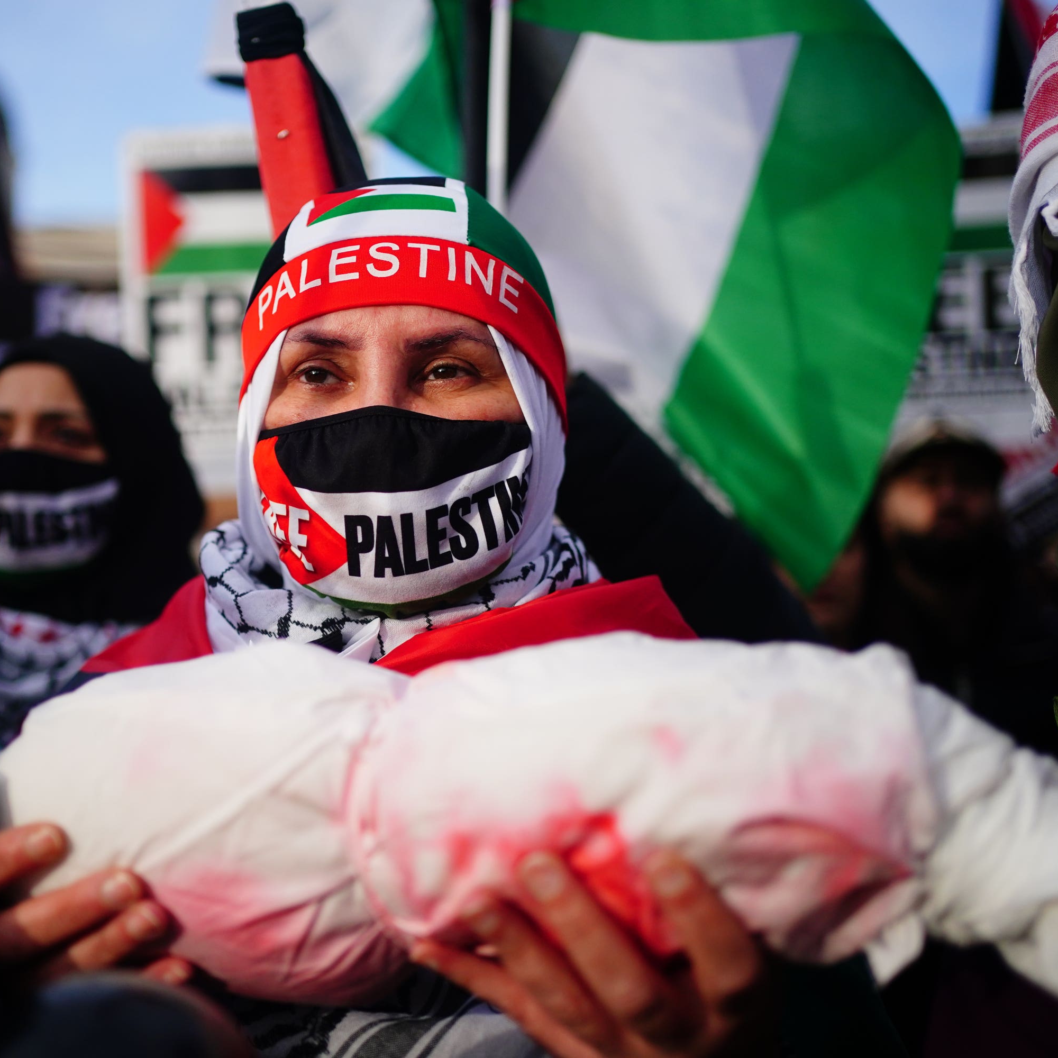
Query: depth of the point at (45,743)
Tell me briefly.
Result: In this image, the depth of the point at (45,743) is roughly 525mm.
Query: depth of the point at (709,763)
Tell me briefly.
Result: In this image, the depth of the point at (709,763) is roughly 447mm.
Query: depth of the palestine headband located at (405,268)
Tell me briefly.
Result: In this image, the depth of the palestine headband located at (405,268) is roughly 723mm.
